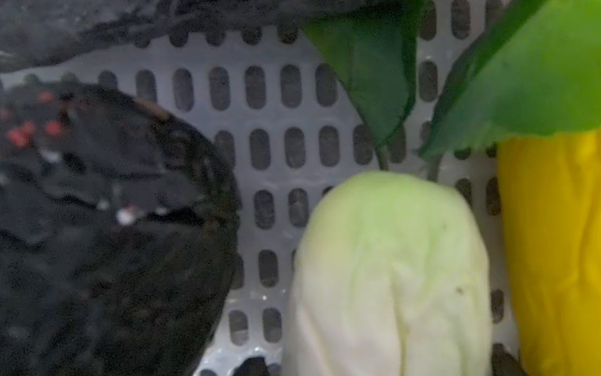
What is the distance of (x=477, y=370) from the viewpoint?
7.0 centimetres

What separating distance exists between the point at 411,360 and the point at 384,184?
3.0 cm

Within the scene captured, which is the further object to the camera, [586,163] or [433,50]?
[433,50]

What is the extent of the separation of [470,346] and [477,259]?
0.015m

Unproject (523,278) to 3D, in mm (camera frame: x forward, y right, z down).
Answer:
(71, 45, 17)

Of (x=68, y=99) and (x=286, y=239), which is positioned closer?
(x=68, y=99)

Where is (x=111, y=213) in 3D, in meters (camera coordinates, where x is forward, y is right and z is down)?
(0.068, -0.029, 0.003)

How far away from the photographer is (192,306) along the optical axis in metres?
0.079

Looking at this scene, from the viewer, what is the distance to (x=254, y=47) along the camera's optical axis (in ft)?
0.355

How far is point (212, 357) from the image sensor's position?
0.124m

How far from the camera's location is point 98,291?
0.224ft

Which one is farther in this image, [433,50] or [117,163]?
[433,50]

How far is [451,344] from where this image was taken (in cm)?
6.8

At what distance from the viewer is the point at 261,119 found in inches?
4.37

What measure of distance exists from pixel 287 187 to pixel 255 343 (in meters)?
0.046

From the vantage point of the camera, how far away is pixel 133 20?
82 millimetres

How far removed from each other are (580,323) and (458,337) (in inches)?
0.87

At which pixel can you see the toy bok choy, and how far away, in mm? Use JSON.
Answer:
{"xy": [386, 269], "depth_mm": 69}
